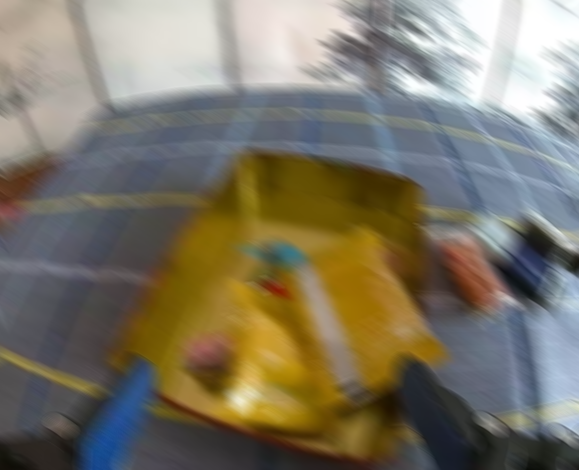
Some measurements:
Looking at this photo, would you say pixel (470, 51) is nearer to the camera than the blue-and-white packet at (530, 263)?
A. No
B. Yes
A. No
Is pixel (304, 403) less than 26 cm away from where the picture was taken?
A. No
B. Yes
B. Yes
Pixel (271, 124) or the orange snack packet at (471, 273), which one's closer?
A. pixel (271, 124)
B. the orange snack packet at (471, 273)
B. the orange snack packet at (471, 273)
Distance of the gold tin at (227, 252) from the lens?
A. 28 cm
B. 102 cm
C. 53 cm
A. 28 cm
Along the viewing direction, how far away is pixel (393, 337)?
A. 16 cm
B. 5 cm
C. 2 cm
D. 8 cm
A. 16 cm
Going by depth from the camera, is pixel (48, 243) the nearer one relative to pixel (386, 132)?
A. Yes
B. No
A. Yes
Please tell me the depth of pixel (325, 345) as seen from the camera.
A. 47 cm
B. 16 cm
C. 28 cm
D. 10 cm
B. 16 cm
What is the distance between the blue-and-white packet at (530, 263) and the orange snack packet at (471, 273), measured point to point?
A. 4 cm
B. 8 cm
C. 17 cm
B. 8 cm
